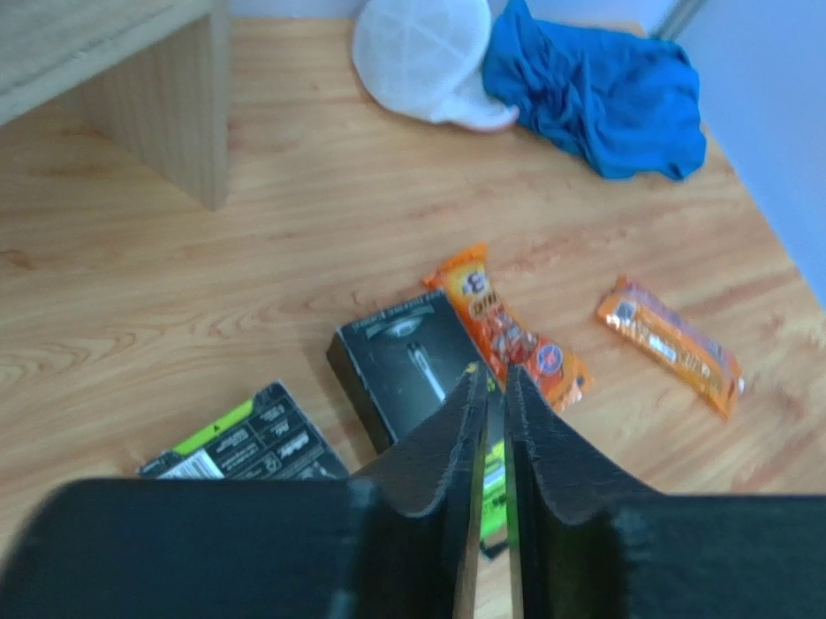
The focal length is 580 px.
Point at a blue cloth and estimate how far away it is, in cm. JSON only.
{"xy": [599, 86], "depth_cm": 71.5}
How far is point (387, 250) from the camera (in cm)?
53.2
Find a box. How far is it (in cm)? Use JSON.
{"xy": [403, 352], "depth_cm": 43.5}
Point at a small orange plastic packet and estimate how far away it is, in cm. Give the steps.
Location: (634, 313)
Opposite edges: (610, 293), (739, 394)
Size in the image = √((739 − 610)² + (394 − 293)²) = 164 px
Actual size ≈ 18.1 cm
Distance = focal length × actual size ÷ size in the image = 580 × 18.1 ÷ 164 = 64.0 cm
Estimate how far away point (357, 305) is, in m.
0.496
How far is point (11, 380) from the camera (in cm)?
37.3
